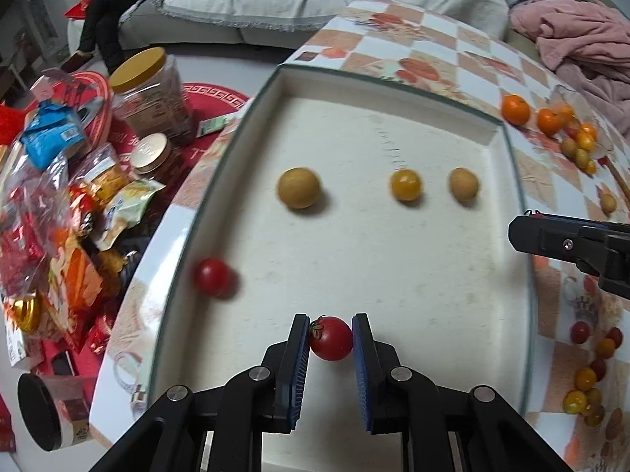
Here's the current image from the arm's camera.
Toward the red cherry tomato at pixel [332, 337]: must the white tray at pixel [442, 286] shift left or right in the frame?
Left
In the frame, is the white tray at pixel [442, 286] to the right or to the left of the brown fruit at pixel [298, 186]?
Right
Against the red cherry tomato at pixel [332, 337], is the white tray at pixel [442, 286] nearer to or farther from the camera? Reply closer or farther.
Farther
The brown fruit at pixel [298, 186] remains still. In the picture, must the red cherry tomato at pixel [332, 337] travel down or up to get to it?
Up
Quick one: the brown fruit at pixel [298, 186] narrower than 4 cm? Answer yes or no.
Yes
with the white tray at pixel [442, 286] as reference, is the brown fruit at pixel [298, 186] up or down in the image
Up
